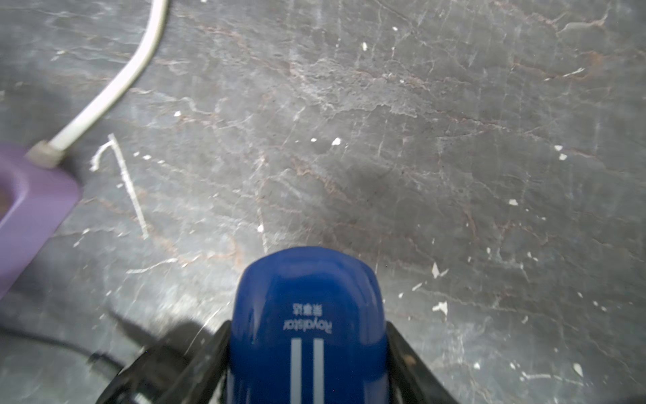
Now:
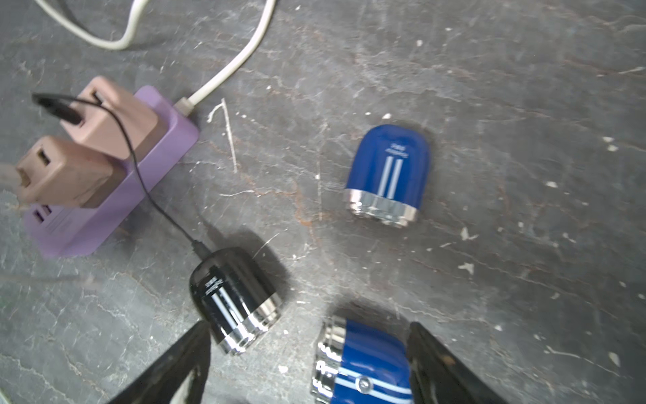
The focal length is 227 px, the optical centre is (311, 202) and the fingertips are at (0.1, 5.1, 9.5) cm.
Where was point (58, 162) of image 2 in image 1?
out of view
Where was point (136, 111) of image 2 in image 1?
out of view
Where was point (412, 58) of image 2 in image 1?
[358, 66]
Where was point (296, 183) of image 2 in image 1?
[233, 241]
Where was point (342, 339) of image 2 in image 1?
out of view
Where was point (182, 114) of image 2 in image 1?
[42, 168]
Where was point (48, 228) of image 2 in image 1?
out of view
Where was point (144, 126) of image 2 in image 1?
out of view
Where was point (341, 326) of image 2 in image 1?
out of view
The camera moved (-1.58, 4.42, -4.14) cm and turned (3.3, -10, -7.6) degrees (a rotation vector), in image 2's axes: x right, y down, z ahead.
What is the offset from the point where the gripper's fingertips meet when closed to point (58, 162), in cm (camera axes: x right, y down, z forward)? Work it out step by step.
In image 1: out of view, so can't triangulate
Depth by eye: about 14.3 cm
Right of the camera = (x - centre x) * depth / focal length = (58 - 311) * 14.3 / 227 = -15.9 cm
Down from the camera = (y - centre y) * depth / focal length = (162 - 202) * 14.3 / 227 = -2.5 cm
From the fingertips = (right, down, depth) - fingertips = (-15.9, -2.5, 14.3) - (0.1, 5.1, 9.5) = (-16.0, -7.6, 4.8) cm
Between the fingers? no
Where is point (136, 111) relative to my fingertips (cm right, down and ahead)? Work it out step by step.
In image 1: out of view, so can't triangulate
Depth by eye: about 15.9 cm
Right of the camera: about -12.2 cm
Down from the camera: about -5.9 cm
From the fingertips = (right, down, depth) - fingertips = (-12.2, -5.9, 15.9) - (0.1, 5.1, 9.5) = (-12.3, -11.0, 6.4) cm
Between the fingers? no
